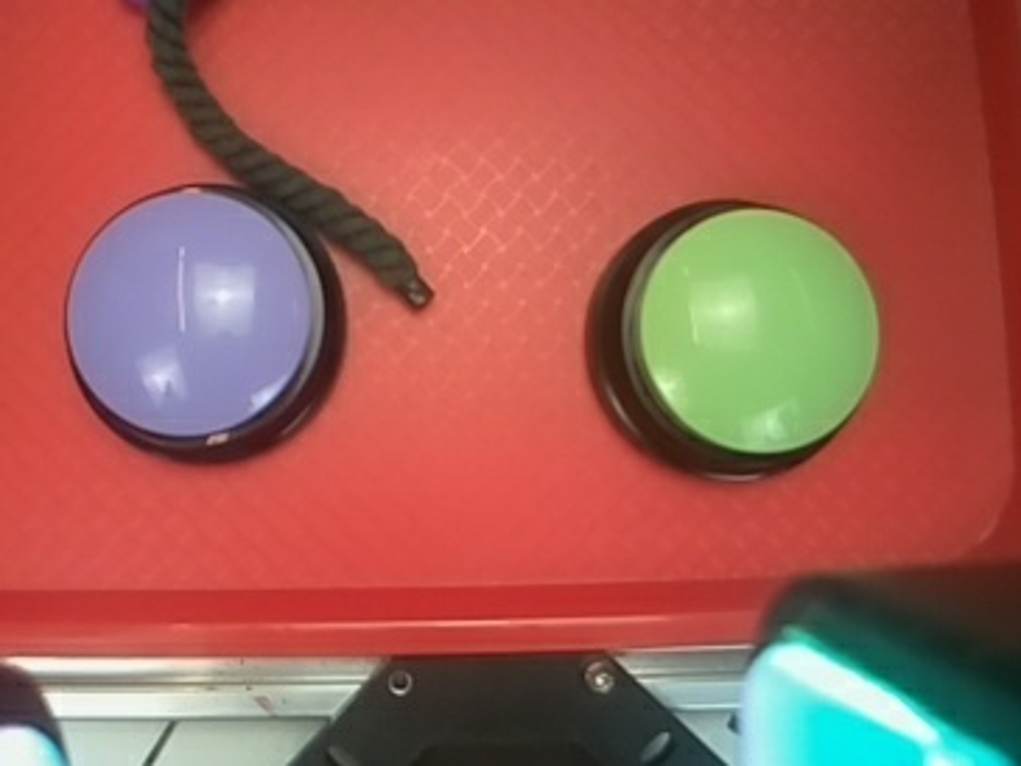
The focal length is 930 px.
If this photo were cropped to just its left half, would most of the pale green button @ column 756, row 322 survive the crop?
Answer:
no
When the wrist drifts right in the image from above the lavender-purple domed button @ column 202, row 306, is it going away from or toward the pale green button @ column 756, row 322?
Answer:
toward
